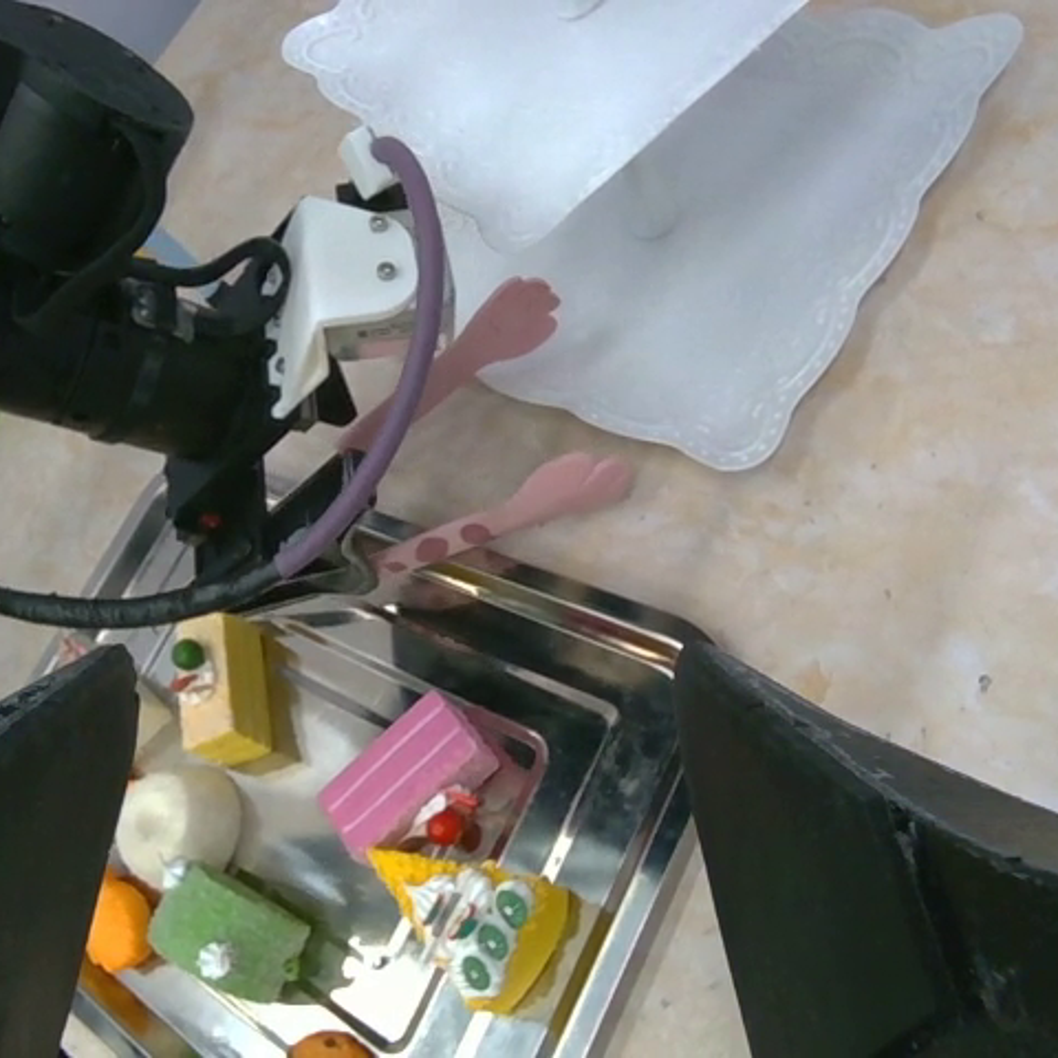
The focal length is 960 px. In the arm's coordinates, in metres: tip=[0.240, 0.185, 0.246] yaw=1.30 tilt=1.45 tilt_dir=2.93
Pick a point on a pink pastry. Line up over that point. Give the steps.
Pink pastry: at (433, 754)
Going straight down, the gripper lands at: (704, 922)
Offset right in the image ≈ -0.088 m
Offset up in the image ≈ 0.064 m
Image right, in the arm's axes = (cos(yaw), sin(yaw)) = (cos(1.30), sin(1.30)) = (0.267, 0.964)
Image up, in the arm's axes = (-sin(yaw), cos(yaw)) = (-0.964, 0.267)
Move = offset right * image right + offset up * image up = -0.088 * (0.267, 0.964) + 0.064 * (-0.964, 0.267) = (-0.085, -0.068) m
Goal = tip + move = (0.240, 0.185) + (-0.085, -0.068) = (0.155, 0.117) m
Length of the move = sqrt((-0.085)^2 + (-0.068)^2) = 0.109 m
Lined up before moving (within 0.02 m)? 0.109 >= 0.02, so no
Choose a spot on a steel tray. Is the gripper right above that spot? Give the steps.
Steel tray: at (549, 651)
Going straight down, the gripper lands at: (704, 922)
Offset right in the image ≈ -0.045 m
Offset up in the image ≈ 0.110 m
Image right, in the arm's axes = (cos(yaw), sin(yaw)) = (cos(1.30), sin(1.30)) = (0.267, 0.964)
Image up, in the arm's axes = (-sin(yaw), cos(yaw)) = (-0.964, 0.267)
Move = offset right * image right + offset up * image up = -0.045 * (0.267, 0.964) + 0.110 * (-0.964, 0.267) = (-0.118, -0.014) m
Goal = tip + move = (0.240, 0.185) + (-0.118, -0.014) = (0.122, 0.171) m
Length of the move = sqrt((-0.118)^2 + (-0.014)^2) = 0.119 m
Lined up (within 0.02 m)? 0.119 >= 0.02, so no
